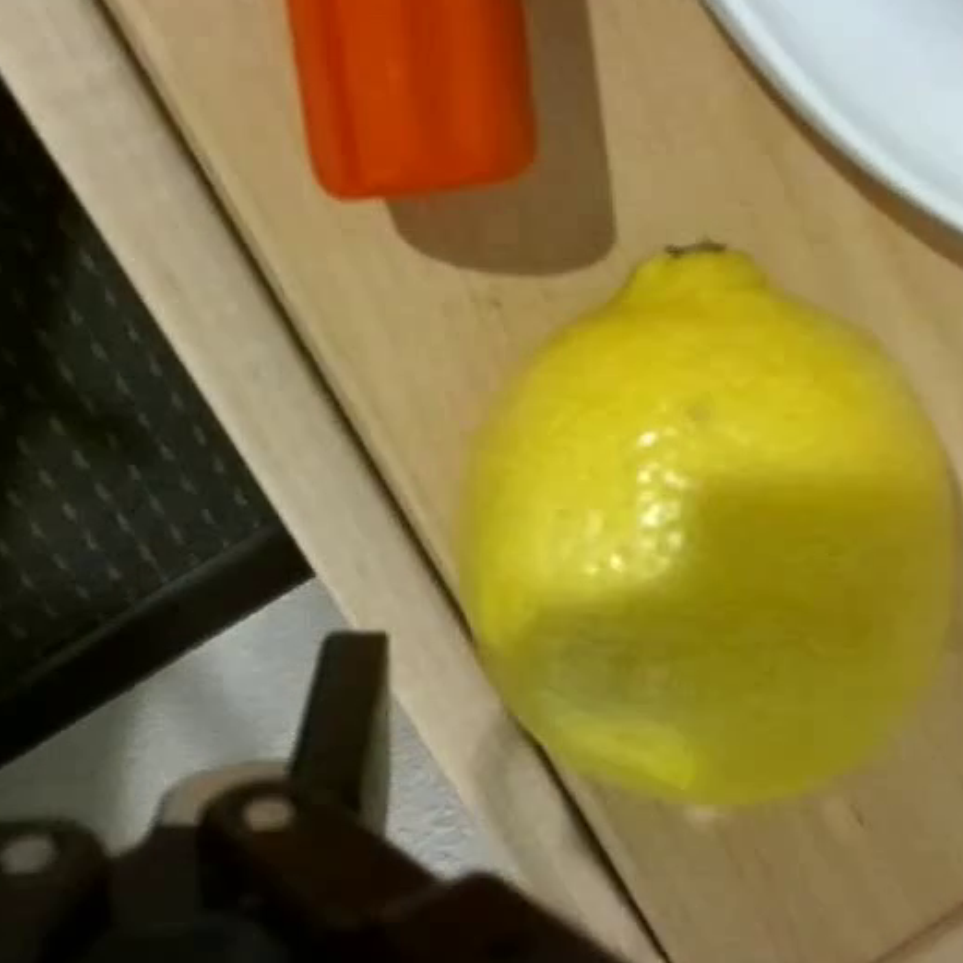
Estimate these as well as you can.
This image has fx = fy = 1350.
9 centimeters: is the lemon wider than that? -> no
From where this photo was taken, how far away is the lemon? -> ~16.2 centimeters
